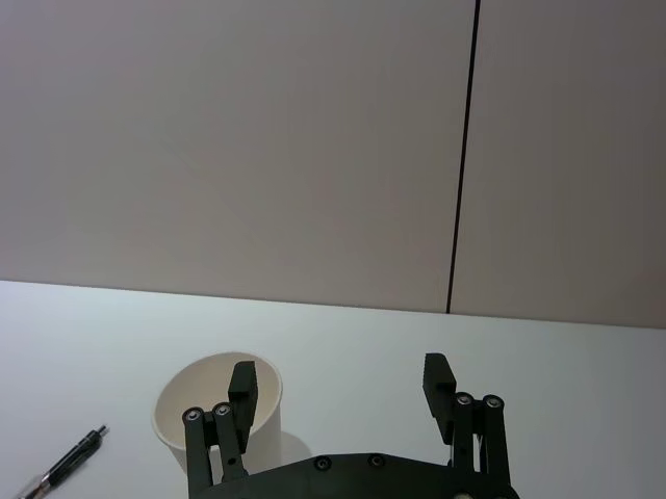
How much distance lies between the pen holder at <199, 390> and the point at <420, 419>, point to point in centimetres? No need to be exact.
Approx. 22 cm

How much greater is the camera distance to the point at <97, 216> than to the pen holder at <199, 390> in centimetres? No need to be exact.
Approx. 24 cm

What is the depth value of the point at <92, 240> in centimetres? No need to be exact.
Approx. 58 cm

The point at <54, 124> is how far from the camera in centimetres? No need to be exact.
Approx. 49 cm

